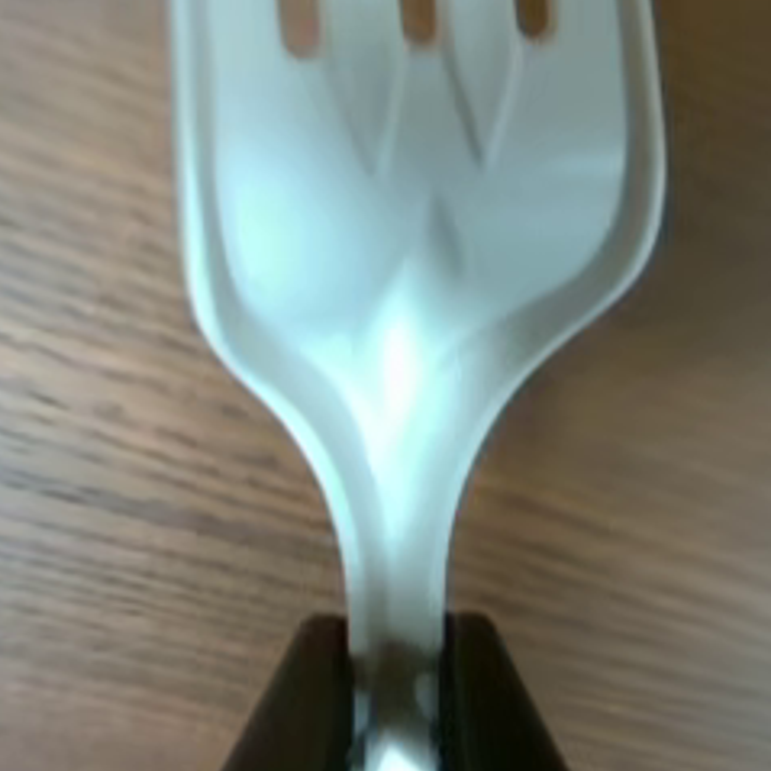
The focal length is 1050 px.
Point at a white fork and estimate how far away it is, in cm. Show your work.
Pixel: (420, 182)
Opposite edges: (193, 294), (634, 275)
Span in pixels = √((634 − 193)² + (294 − 275)²) = 441 px
Physical span ≈ 4.8 cm
Depth = focal length × physical span / span in pixels = 1050 × 4.8 / 441 = 11.4 cm
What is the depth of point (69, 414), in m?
0.122
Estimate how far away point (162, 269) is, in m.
0.114
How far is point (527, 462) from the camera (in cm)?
12.6
